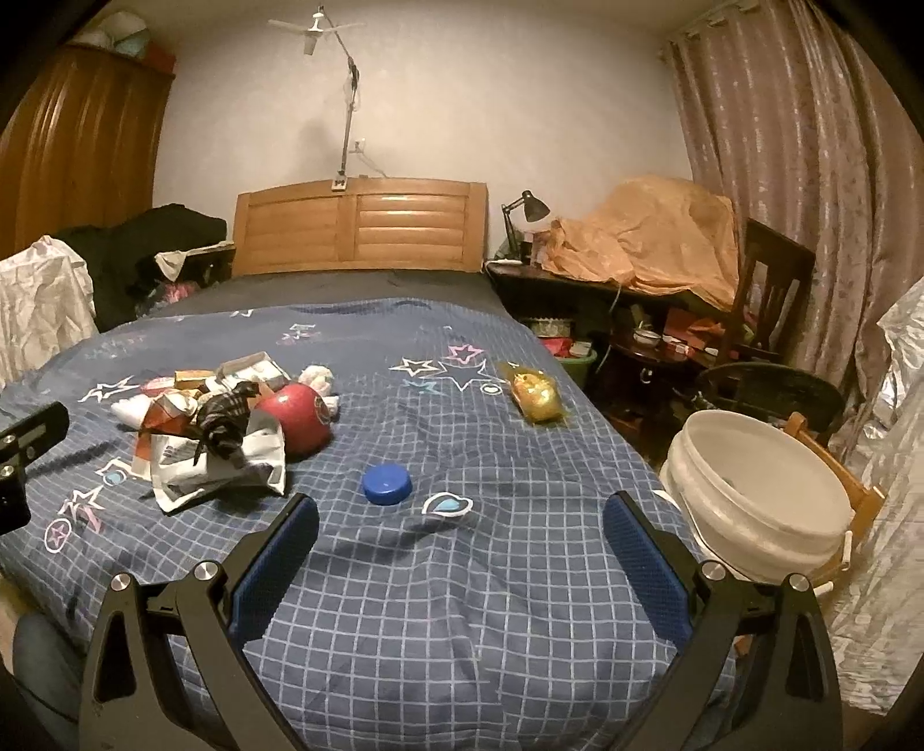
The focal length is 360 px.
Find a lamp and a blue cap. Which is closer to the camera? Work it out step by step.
Lamp: pixel (531, 210), depth ≈ 150.5 cm
Blue cap: pixel (387, 484), depth ≈ 27.0 cm
Comparison: 27.0 < 150.5
Closer: blue cap
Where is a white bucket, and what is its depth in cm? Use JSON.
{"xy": [757, 509], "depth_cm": 20.2}
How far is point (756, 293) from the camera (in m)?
0.931
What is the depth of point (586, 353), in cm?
135.1
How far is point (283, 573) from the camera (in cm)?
8.0
